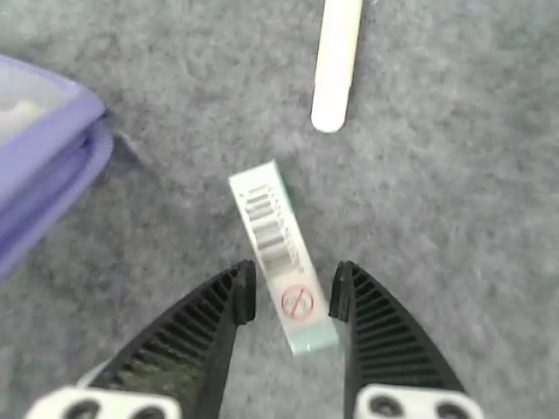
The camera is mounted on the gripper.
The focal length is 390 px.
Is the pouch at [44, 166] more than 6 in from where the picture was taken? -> no
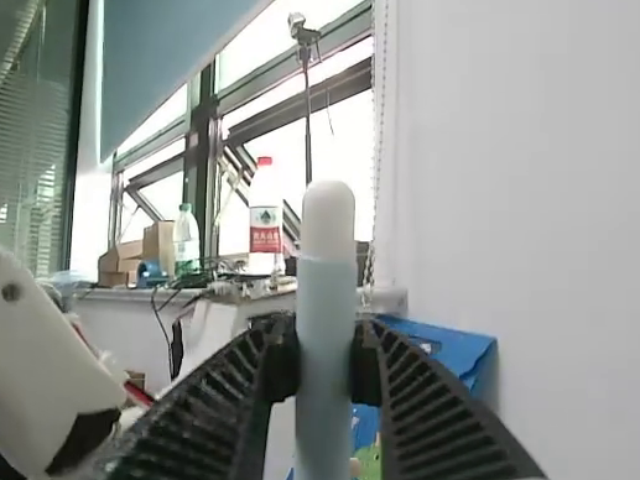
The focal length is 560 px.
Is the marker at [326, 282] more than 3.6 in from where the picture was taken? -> yes
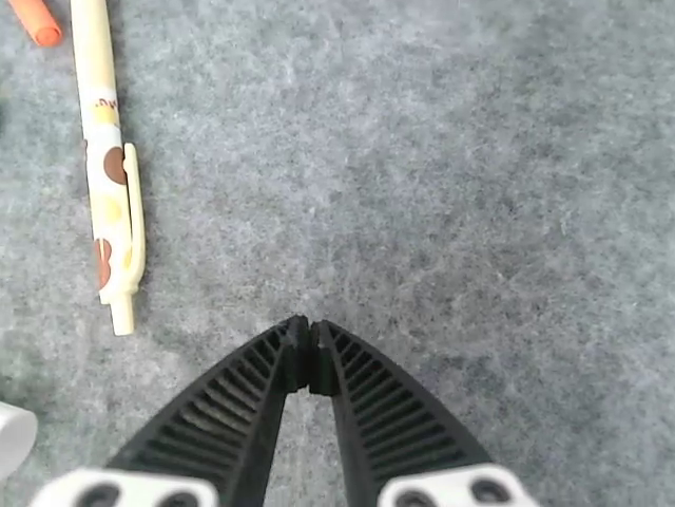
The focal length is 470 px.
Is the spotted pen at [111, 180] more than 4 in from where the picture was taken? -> yes
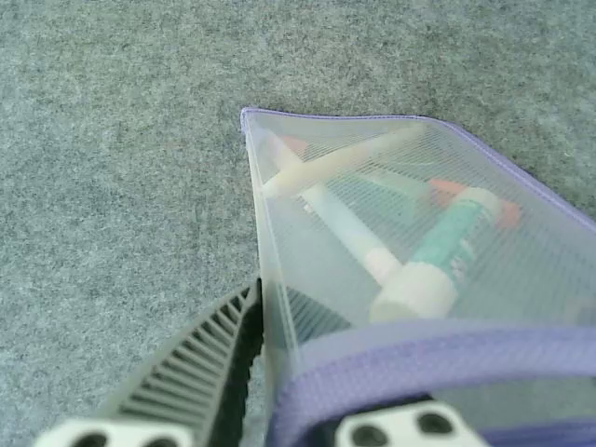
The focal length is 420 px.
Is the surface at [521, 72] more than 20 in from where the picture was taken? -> no
